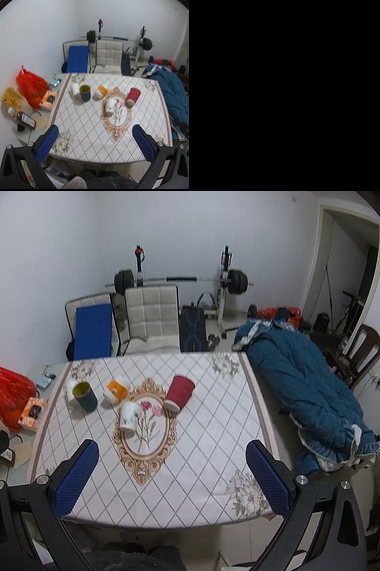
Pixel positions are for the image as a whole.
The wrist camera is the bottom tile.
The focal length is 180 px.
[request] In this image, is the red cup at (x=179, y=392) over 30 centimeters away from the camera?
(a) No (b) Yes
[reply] (b)
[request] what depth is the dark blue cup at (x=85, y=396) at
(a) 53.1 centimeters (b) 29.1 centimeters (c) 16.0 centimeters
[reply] (a)
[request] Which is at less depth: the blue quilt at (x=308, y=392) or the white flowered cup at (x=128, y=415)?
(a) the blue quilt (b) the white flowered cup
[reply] (b)
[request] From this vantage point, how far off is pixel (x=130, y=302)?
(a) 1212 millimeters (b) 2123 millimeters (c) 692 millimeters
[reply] (a)
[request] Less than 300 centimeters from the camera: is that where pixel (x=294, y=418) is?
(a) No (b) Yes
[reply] (b)
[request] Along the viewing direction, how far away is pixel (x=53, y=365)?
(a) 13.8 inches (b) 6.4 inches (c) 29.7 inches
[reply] (c)
